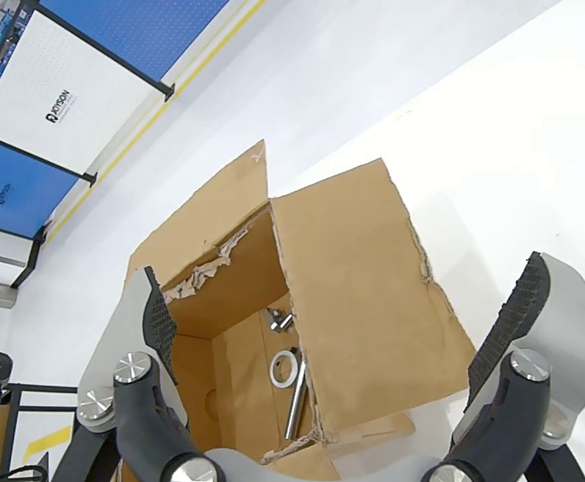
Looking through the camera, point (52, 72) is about 9.3 feet away.
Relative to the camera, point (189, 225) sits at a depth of 1.6 feet.
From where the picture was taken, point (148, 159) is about 9.5 feet away.
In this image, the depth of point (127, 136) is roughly 11.1 feet.
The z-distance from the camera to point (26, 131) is 10.6 feet.
